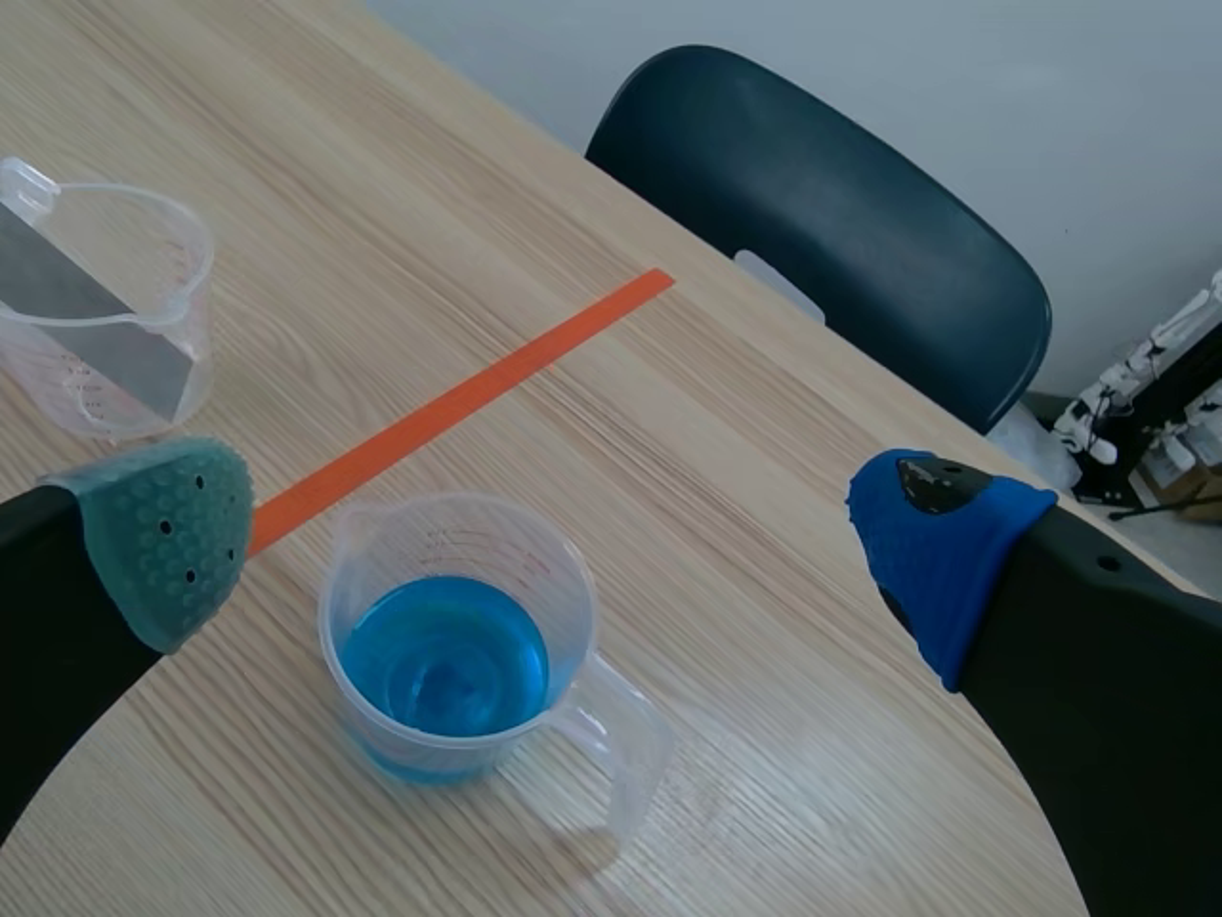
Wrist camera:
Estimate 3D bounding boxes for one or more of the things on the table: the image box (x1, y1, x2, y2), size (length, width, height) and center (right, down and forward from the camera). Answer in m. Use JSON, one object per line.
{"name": "clear plastic measuring cup", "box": [319, 493, 672, 842], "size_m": [0.146, 0.088, 0.085], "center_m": [-0.035, 0.082, 0.290]}

